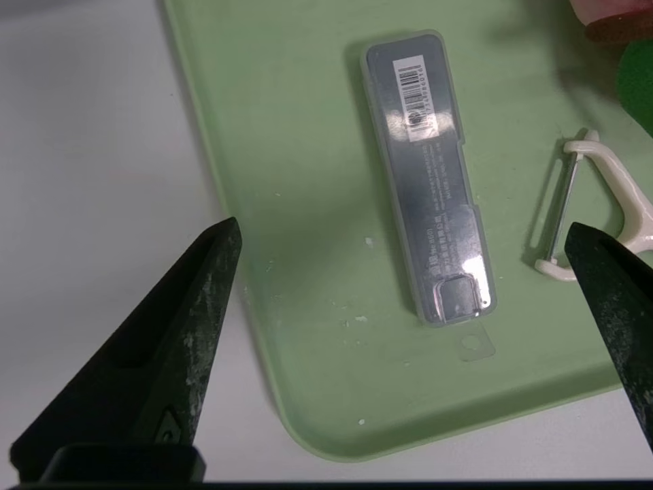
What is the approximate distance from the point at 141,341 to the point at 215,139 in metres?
0.134

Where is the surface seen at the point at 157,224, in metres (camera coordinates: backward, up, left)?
(-0.204, 0.009, 0.075)

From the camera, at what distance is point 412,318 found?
0.206 m

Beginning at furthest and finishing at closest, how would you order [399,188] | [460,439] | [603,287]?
[460,439], [399,188], [603,287]

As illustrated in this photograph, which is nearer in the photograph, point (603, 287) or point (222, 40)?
point (603, 287)

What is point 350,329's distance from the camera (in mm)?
206

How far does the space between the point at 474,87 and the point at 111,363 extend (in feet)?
0.599

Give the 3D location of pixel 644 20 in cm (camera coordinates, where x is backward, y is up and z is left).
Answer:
(-14.2, 7.9, -11.1)

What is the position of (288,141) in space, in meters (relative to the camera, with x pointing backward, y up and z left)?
(-0.198, 0.046, 0.016)

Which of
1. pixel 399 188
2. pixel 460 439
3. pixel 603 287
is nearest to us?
pixel 603 287

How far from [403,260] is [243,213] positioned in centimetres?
7.5

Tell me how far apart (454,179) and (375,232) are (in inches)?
1.68

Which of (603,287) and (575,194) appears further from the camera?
(575,194)

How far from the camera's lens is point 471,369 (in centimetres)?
20.8

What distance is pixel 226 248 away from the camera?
113 millimetres

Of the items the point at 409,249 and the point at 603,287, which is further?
the point at 409,249

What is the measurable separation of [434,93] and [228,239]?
0.118 metres

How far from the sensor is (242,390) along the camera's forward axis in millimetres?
211

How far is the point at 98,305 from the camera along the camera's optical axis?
207mm

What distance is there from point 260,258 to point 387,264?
0.058 meters

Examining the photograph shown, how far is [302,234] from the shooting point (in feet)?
0.662

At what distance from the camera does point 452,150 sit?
18.6 centimetres

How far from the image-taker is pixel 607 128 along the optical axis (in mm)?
197
